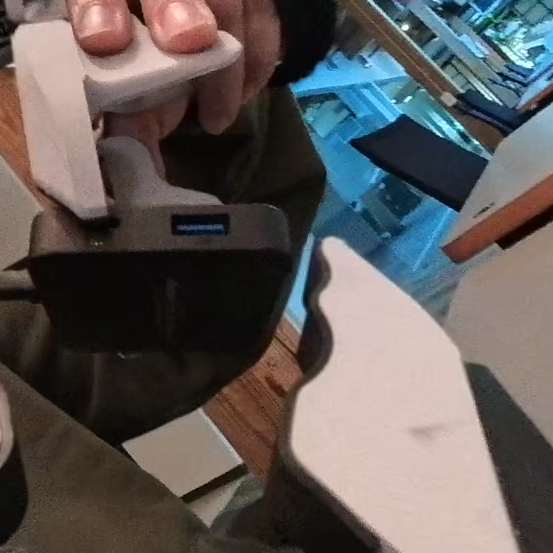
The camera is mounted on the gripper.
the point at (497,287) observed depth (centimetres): 65.4
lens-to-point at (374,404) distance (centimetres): 8.6
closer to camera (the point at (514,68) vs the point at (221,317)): point at (221,317)
